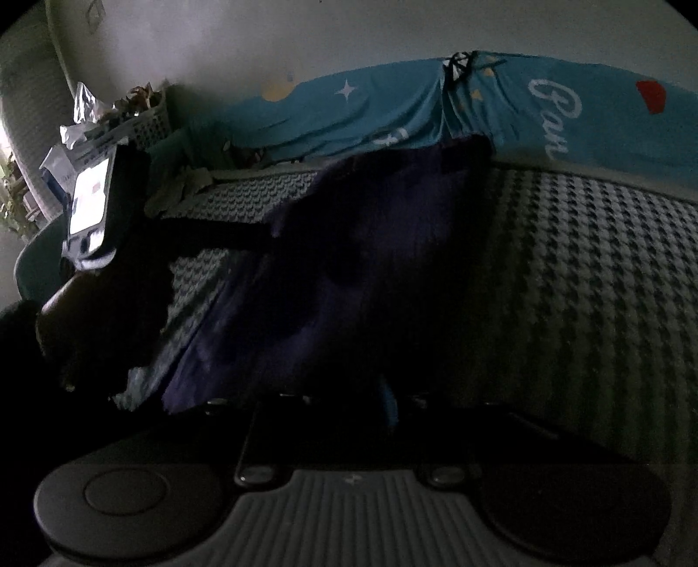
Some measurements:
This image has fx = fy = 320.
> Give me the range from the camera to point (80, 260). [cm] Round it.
18 cm.
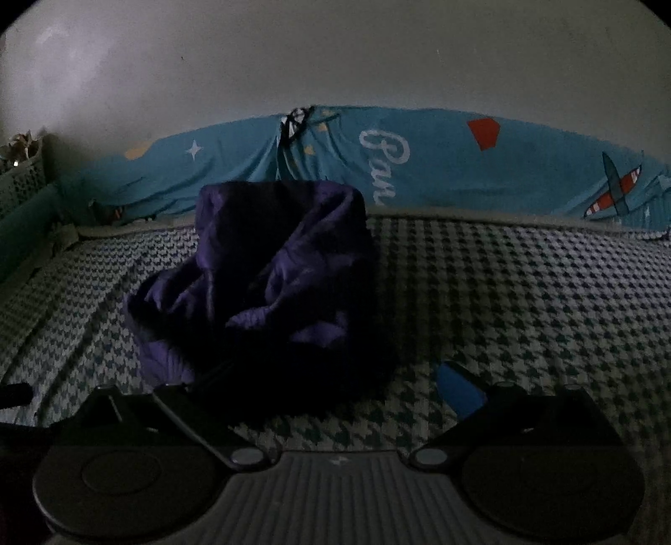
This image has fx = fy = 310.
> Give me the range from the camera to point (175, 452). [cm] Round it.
5 cm.
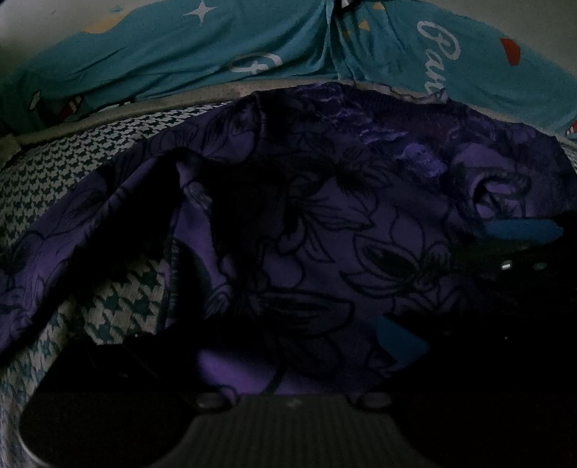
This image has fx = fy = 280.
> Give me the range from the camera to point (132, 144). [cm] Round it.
27 cm.
